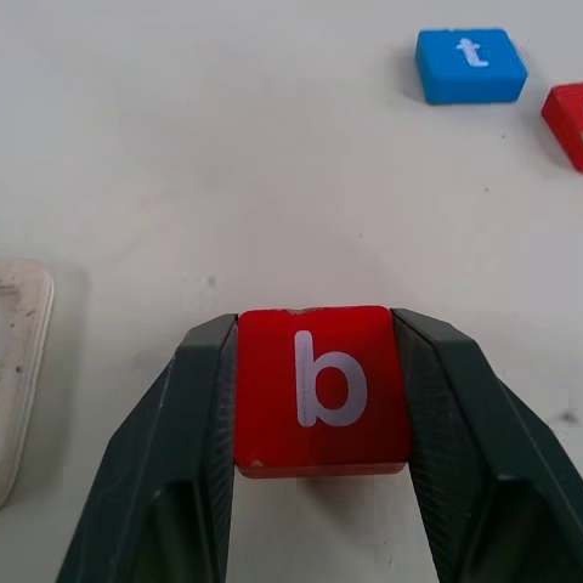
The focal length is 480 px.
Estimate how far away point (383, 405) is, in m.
0.089
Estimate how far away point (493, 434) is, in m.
0.062
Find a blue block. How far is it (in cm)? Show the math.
Location: (464, 66)
Edges: (418, 67), (523, 65)
Apparent size = sqrt((523 - 418)**2 + (67 - 65)**2) = 105 px
True size ~ 3.4 cm
Depth = focal length * true size / apparent size = 480 * 3.4 / 105 = 15.5 cm
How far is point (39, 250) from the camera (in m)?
0.140
